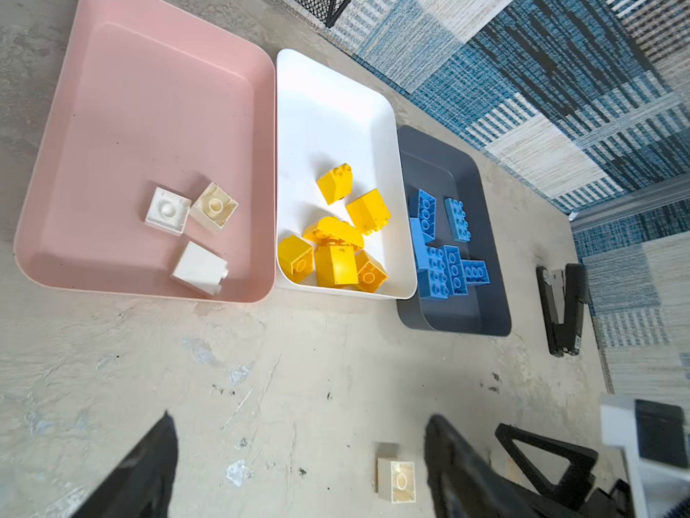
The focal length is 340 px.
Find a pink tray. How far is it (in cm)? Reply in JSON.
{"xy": [164, 97], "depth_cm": 34.8}
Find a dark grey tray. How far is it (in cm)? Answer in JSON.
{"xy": [437, 168], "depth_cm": 57.2}
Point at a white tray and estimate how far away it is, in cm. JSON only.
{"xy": [335, 119], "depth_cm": 47.5}
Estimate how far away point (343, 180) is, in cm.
40.2
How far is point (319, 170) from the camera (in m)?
0.429
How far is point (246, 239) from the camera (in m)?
0.347
